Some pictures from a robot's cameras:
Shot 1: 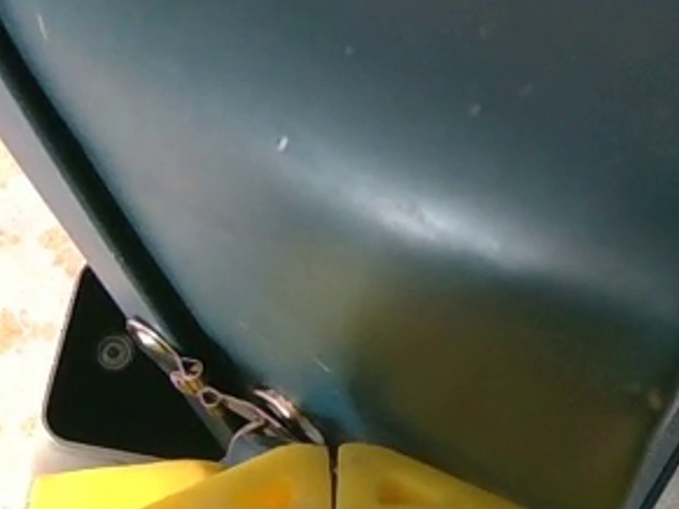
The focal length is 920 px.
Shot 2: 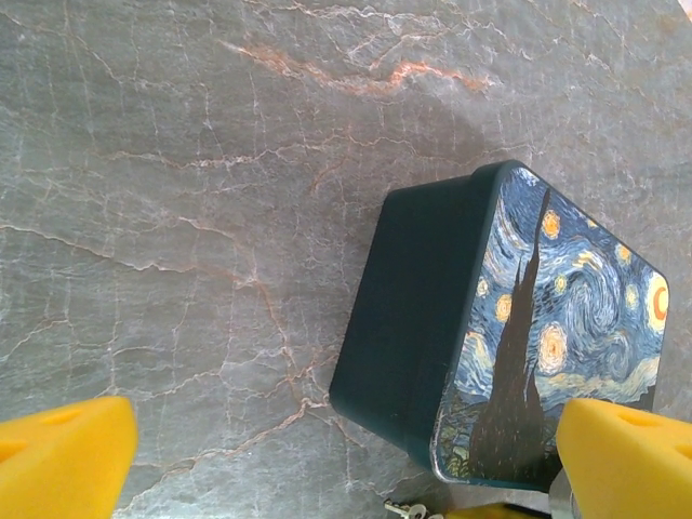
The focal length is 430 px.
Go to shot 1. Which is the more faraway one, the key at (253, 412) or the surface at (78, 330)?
The surface at (78, 330).
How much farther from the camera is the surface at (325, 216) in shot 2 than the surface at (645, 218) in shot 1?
15.6 centimetres.
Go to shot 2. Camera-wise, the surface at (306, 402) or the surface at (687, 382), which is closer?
The surface at (306, 402).
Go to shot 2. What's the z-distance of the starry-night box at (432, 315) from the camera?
17.0 centimetres.
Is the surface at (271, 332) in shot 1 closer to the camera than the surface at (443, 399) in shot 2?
Yes.
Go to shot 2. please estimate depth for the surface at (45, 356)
14.8 centimetres.
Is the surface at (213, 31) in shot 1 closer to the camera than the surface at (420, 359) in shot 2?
Yes.
